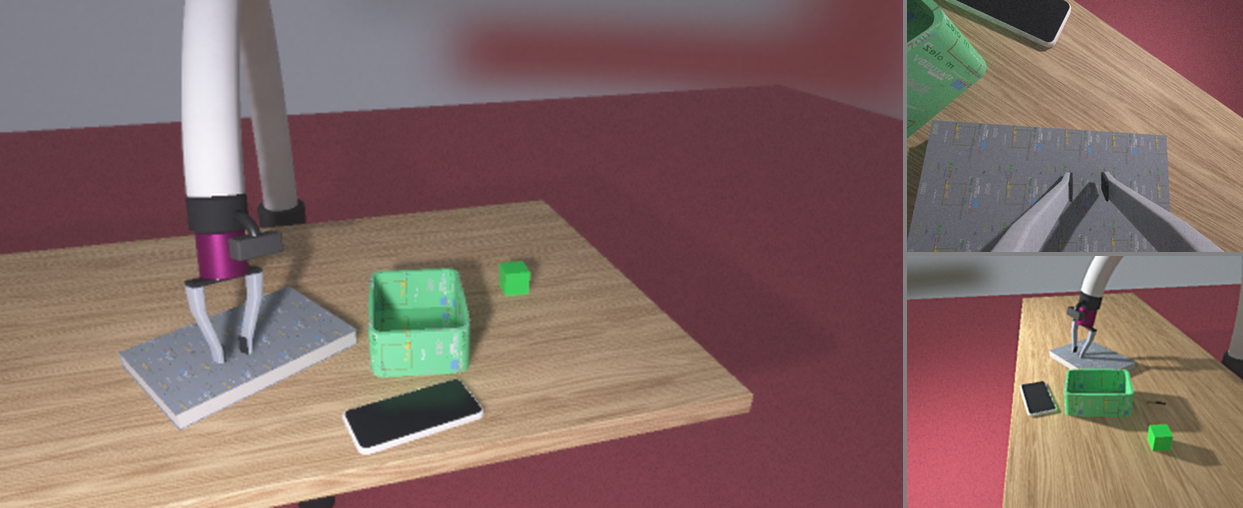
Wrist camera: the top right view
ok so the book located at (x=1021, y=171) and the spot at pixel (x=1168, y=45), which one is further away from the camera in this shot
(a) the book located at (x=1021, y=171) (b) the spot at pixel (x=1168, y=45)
(b) the spot at pixel (x=1168, y=45)
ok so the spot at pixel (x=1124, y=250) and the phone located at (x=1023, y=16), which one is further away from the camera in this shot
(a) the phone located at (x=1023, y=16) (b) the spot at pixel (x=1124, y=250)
(a) the phone located at (x=1023, y=16)
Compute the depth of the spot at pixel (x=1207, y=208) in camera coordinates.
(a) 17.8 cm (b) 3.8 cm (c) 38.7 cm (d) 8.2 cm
(a) 17.8 cm
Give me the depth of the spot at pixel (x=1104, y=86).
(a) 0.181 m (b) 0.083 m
(a) 0.181 m
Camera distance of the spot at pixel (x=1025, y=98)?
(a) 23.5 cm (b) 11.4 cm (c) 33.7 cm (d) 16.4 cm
(d) 16.4 cm
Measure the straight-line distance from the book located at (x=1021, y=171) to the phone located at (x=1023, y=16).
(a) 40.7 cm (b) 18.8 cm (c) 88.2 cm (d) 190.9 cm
(b) 18.8 cm
